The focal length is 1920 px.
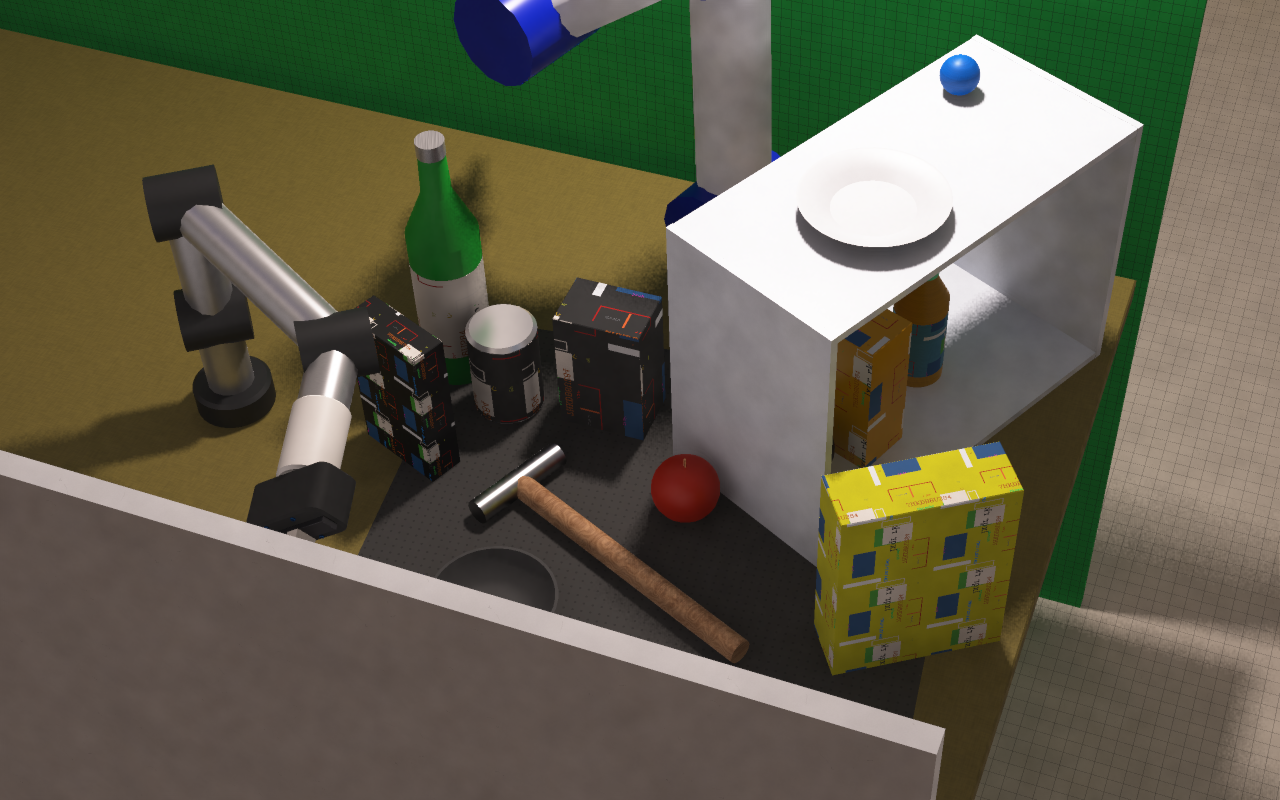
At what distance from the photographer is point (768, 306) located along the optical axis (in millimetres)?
1698

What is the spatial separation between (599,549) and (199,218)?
1.634 ft

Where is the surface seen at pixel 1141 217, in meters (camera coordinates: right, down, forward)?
(0.555, -0.202, 2.128)

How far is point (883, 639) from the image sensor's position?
1.758 m

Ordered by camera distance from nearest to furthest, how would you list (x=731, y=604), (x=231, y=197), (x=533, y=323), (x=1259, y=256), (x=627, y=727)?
1. (x=627, y=727)
2. (x=731, y=604)
3. (x=533, y=323)
4. (x=231, y=197)
5. (x=1259, y=256)

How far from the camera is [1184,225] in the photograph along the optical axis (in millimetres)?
3156

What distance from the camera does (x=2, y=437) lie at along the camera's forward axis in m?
2.033

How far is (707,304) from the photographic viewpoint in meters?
1.776

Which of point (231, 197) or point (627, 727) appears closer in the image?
point (627, 727)

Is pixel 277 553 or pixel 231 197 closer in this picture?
pixel 277 553

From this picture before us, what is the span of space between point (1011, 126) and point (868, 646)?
1.702ft

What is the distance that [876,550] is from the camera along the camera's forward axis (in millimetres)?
1663

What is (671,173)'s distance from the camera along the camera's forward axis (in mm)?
2345

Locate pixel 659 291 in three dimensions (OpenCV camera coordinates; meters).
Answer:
(0.022, -0.122, 2.158)

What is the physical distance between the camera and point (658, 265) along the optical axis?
2189 millimetres

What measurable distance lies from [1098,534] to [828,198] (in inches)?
43.48

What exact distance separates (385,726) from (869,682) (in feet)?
1.809
